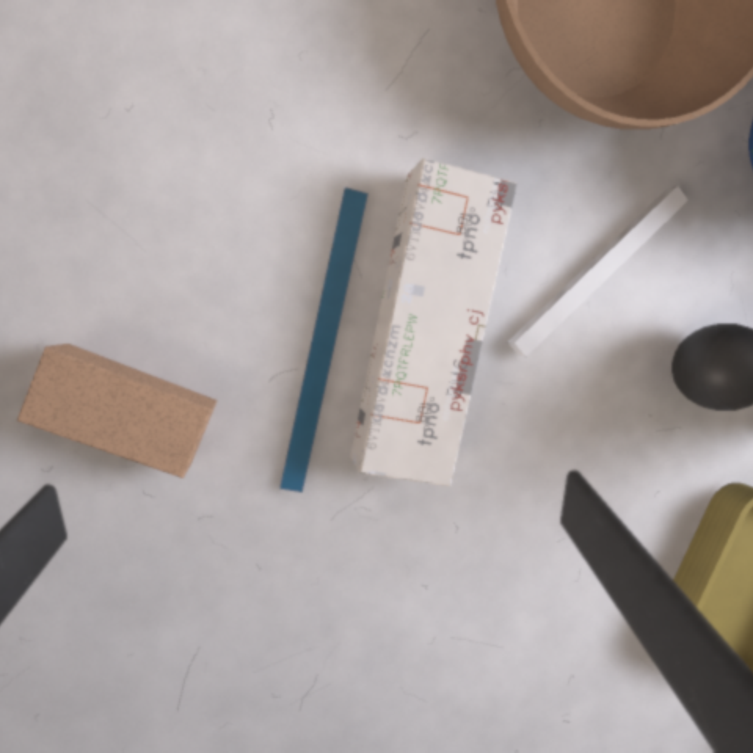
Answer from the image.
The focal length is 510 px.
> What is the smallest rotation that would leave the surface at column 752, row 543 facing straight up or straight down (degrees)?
0
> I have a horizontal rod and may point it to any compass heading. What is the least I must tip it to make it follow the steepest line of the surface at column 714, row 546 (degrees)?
89
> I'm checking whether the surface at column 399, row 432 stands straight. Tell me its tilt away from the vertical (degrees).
90
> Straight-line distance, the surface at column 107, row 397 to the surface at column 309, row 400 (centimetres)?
9
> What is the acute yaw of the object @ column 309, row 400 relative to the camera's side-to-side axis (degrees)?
77
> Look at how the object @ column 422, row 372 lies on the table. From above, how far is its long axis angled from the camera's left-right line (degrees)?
78
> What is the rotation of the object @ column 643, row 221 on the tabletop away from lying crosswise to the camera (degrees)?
43
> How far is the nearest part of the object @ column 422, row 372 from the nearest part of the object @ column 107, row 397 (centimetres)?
7
